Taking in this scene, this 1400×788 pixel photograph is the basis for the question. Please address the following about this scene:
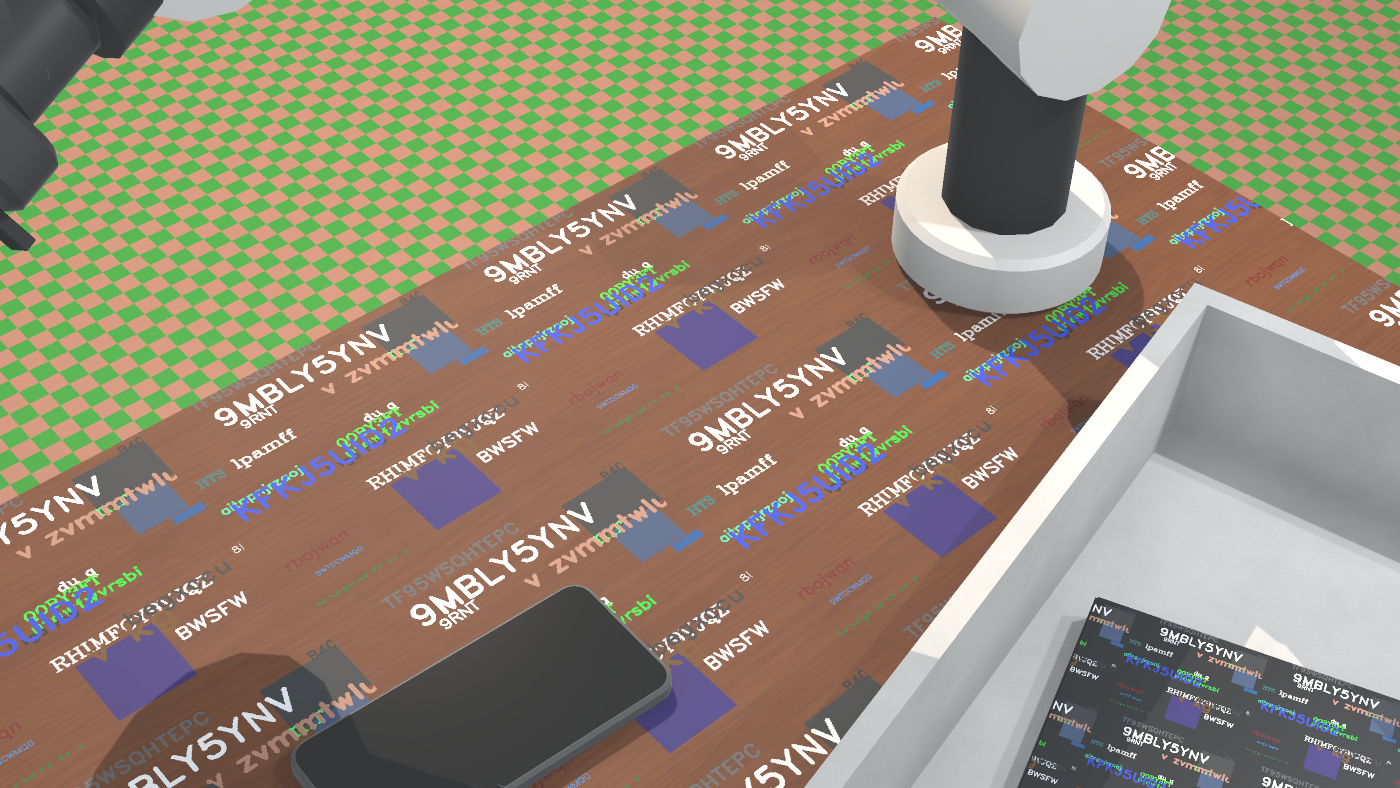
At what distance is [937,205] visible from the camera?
3.130 feet

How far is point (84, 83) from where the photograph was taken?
6.956 feet

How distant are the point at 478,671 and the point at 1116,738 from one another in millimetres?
254

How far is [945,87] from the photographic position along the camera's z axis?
1.086 meters

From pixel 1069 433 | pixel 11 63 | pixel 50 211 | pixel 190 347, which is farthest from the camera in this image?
pixel 50 211

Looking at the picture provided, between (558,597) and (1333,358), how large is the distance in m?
0.344

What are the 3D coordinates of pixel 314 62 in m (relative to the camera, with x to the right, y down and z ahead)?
(-0.431, -0.371, 2.155)

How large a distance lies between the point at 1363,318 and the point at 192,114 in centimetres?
145.5

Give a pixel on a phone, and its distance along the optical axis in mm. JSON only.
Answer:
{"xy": [496, 705], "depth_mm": 765}

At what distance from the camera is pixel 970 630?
72.3 centimetres

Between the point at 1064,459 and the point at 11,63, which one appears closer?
the point at 11,63

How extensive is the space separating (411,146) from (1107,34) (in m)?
1.293

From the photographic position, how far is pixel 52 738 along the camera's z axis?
76.1 centimetres

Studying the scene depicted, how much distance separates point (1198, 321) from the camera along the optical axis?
84.1 cm

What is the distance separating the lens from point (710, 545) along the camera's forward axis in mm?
838

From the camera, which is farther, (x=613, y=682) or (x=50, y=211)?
(x=50, y=211)

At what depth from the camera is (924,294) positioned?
3.146 feet

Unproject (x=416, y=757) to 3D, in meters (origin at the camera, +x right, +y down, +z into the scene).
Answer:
(-0.110, 0.141, 0.747)
